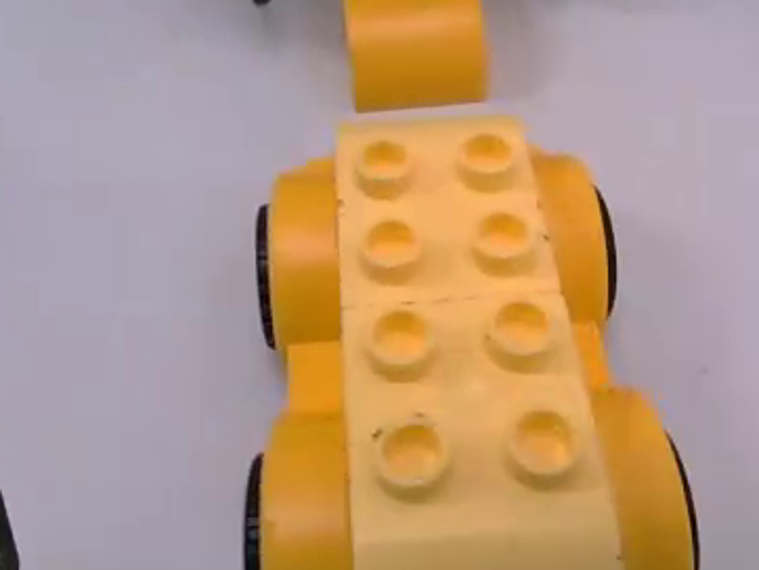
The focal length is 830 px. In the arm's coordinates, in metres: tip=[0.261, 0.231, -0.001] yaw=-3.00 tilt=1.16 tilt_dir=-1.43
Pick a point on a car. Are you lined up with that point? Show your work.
Car: at (470, 428)
Going straight down, the gripper lands at: (415, 534)
Gap right in the image ≈ 0.007 m
Gap up in the image ≈ 0.013 m
Image right, in the arm's axes = (cos(yaw), sin(yaw)) = (cos(-3.00), sin(-3.00)) = (-0.990, -0.141)
Image up, in the arm's axes = (-sin(yaw), cos(yaw)) = (0.141, -0.990)
Move = gap right · image right + gap up · image up = 0.007 · (-0.990, -0.141) + 0.013 · (0.141, -0.990) = (-0.005, -0.014) m
New position = tip + move = (0.261, 0.231) + (-0.005, -0.014) = (0.256, 0.217) m
Distance to move = √((-0.005)² + (-0.014)²) = 0.015 m
Lined up (within 0.02 m)? 0.015 < 0.02, so yes
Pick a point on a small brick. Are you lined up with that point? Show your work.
Small brick: at (411, 17)
Going straight down, the gripper lands at: (415, 534)
Gap right in the image ≈ -0.001 m
Gap up in the image ≈ 0.123 m
Image right, in the arm's axes = (cos(yaw), sin(yaw)) = (cos(-3.00), sin(-3.00)) = (-0.990, -0.141)
Image up, in the arm's axes = (-sin(yaw), cos(yaw)) = (0.141, -0.990)
Move = gap right · image right + gap up · image up = -0.001 · (-0.990, -0.141) + 0.123 · (0.141, -0.990) = (0.018, -0.122) m
New position = tip + move = (0.261, 0.231) + (0.018, -0.122) = (0.279, 0.109) m
Distance to move = √(0.018² + (-0.122)²) = 0.123 m
Lined up (within 0.02 m)? 0.123 ≥ 0.02, so no
